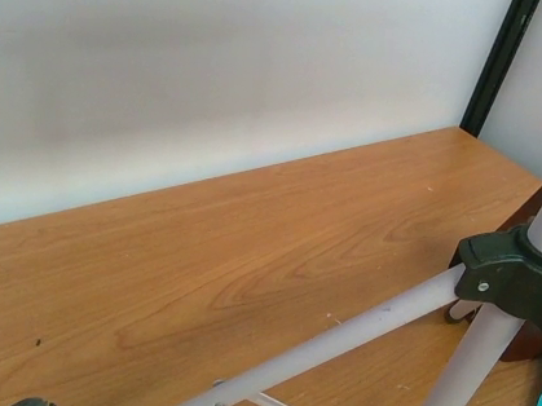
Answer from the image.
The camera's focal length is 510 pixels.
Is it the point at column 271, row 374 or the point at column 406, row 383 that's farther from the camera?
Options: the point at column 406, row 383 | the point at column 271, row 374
the point at column 406, row 383
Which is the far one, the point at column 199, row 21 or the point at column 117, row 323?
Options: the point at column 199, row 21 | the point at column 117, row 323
the point at column 199, row 21
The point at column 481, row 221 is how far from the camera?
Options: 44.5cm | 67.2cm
67.2cm
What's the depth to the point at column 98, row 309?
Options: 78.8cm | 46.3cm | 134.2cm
46.3cm
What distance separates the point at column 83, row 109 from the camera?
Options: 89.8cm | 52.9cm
52.9cm
